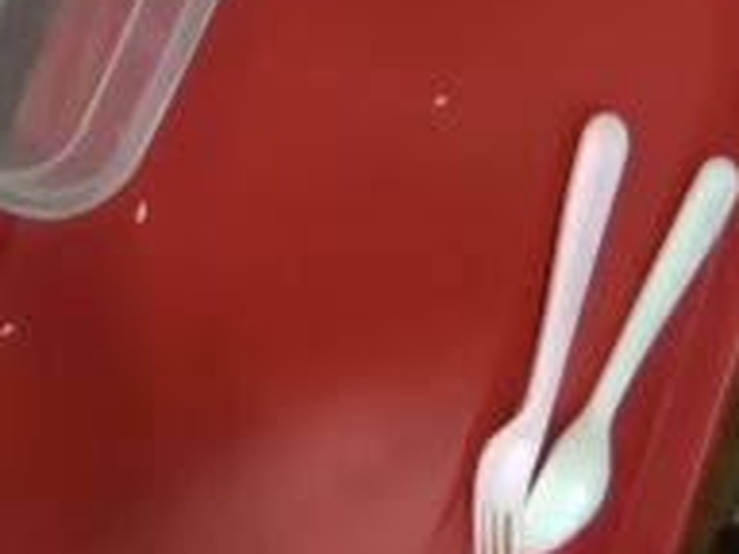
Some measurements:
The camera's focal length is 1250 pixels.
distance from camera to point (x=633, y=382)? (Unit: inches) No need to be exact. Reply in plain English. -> From where the picture was taken, point (x=633, y=382) is about 19 in away.
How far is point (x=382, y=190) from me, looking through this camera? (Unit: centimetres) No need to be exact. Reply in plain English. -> The camera sees point (x=382, y=190) at a depth of 39 cm.
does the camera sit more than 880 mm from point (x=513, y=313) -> nope
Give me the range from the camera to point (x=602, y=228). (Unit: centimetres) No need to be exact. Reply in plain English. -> Looking through the camera, point (x=602, y=228) is about 44 cm away.
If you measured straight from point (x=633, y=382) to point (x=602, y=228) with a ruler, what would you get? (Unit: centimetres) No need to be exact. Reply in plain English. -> Measured point to point, point (x=633, y=382) and point (x=602, y=228) are 6 cm apart.
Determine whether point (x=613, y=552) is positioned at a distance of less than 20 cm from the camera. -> nope
